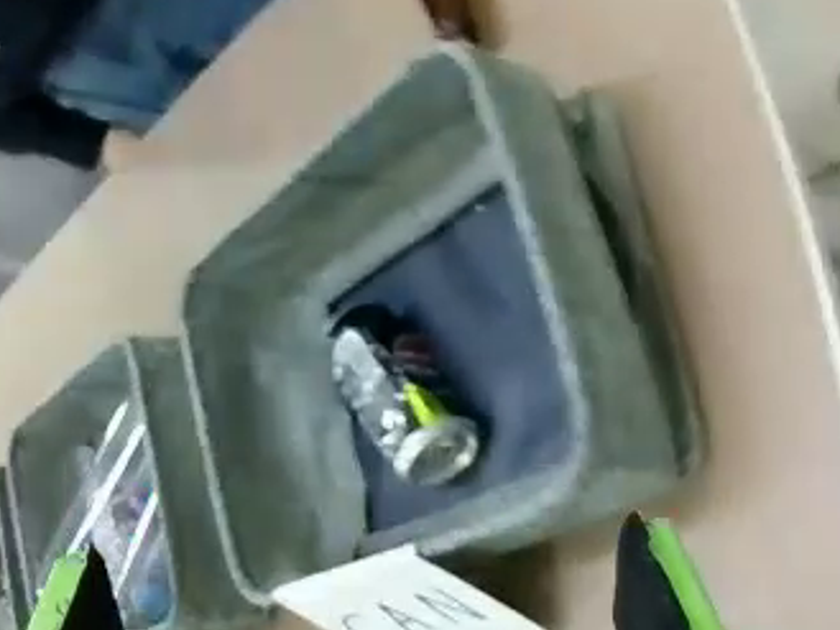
the can near (397, 394) measured width (millimetres)	54
the can near (397, 394) measured length (millimetres)	118
the can near (397, 394) depth (from camera) (millimetres)	517
